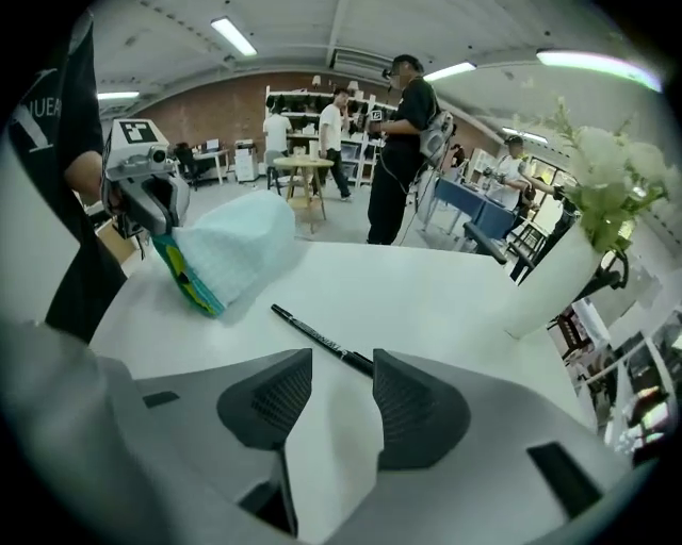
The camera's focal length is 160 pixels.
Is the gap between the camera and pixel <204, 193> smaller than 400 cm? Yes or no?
Yes
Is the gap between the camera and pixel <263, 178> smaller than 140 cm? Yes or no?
No
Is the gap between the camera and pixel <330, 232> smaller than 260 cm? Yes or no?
Yes
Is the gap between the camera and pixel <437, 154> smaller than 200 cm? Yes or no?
Yes
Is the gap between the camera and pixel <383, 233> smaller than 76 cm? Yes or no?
No
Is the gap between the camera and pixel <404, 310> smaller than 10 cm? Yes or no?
No
